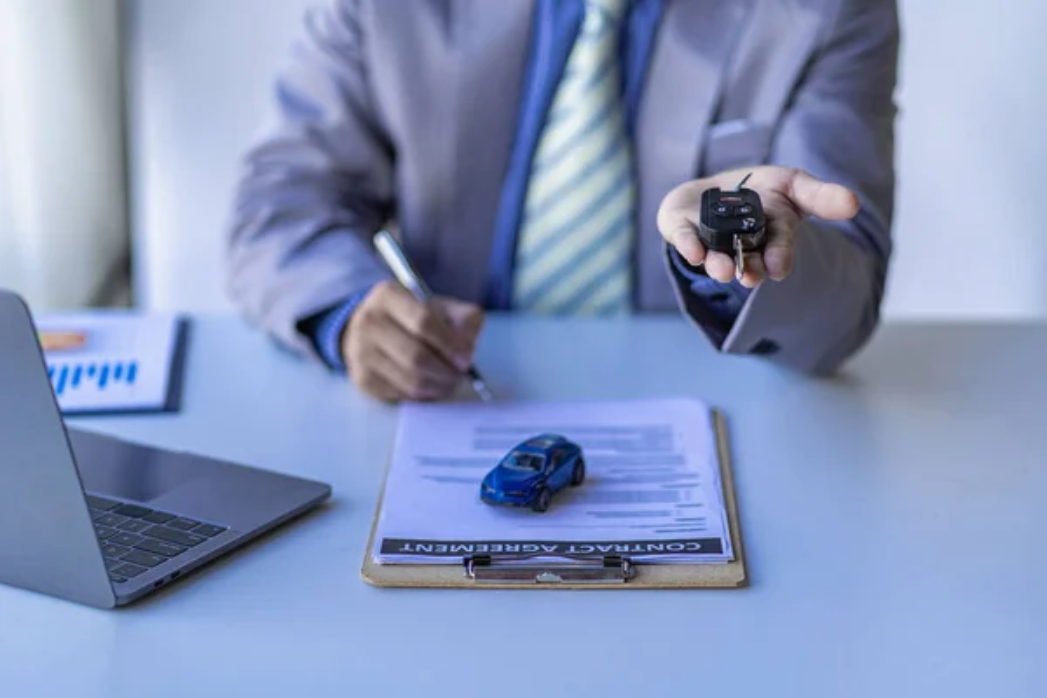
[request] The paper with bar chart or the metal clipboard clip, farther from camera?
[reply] paper with bar chart
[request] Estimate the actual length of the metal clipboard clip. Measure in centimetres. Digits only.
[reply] 10
